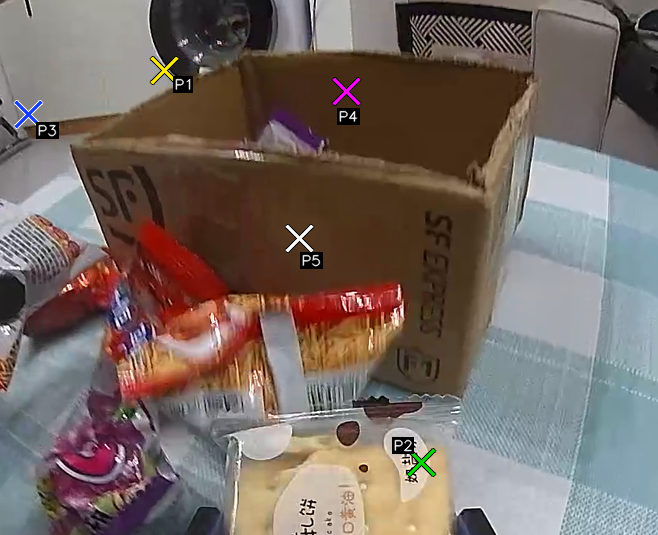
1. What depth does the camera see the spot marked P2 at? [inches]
approx. 4.6 in
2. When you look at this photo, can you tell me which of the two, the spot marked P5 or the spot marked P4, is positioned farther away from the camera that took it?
the spot marked P4
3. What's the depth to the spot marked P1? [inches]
approx. 79.9 in
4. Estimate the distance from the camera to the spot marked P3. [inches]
approx. 100.8 in
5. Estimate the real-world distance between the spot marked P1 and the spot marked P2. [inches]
approx. 89.4 in
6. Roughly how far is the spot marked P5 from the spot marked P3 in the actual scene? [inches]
approx. 124.5 in
